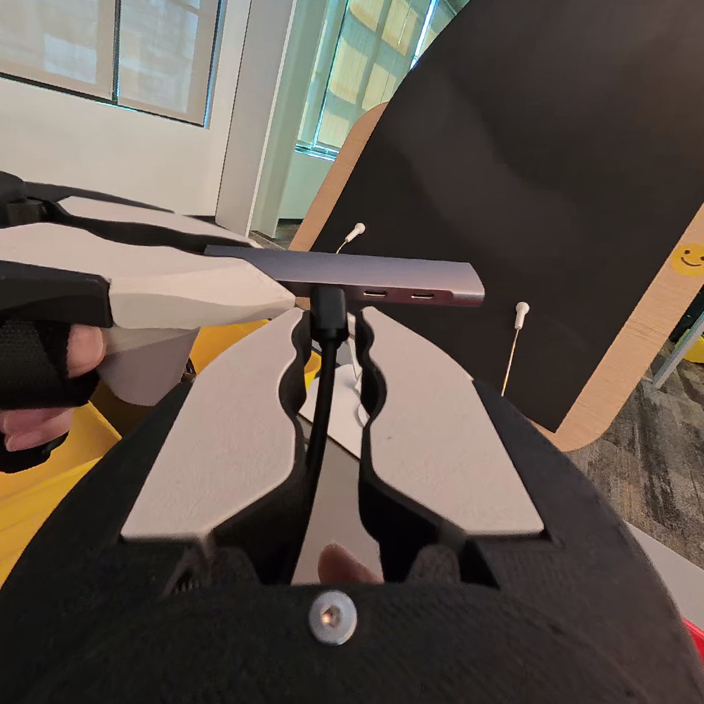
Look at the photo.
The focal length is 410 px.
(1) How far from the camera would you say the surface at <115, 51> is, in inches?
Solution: The camera is 95 in from the surface at <115, 51>.
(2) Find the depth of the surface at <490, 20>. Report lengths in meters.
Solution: The depth is 0.42 m.
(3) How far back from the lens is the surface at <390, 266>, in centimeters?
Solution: Maybe 15 cm.
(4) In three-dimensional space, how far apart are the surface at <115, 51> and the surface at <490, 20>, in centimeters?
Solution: Around 300 cm.
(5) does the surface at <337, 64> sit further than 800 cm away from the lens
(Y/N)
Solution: N.
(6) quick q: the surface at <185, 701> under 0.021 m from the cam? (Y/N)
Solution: N.
